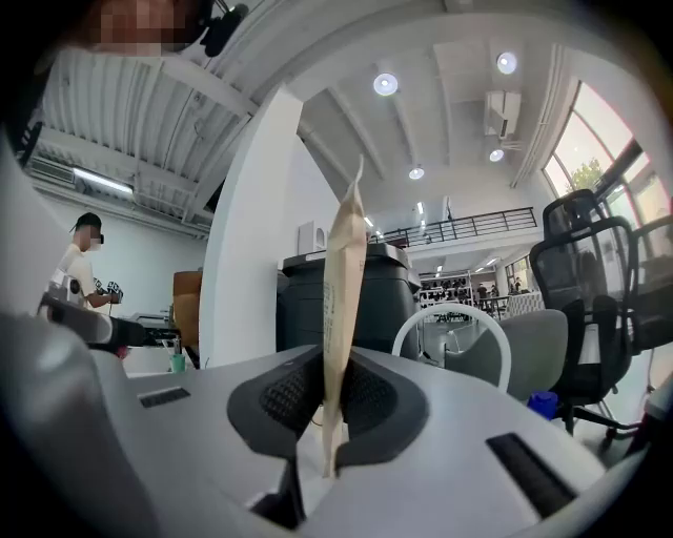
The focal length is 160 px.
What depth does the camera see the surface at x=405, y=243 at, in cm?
That's 570.6 centimeters.

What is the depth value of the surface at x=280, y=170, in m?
0.698 meters, roughly.

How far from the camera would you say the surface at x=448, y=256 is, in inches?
Depth: 184.5 inches.

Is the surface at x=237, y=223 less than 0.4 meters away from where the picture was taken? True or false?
false

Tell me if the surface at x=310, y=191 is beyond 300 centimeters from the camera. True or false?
false

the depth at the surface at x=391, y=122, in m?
It's roughly 3.582 meters from the lens.

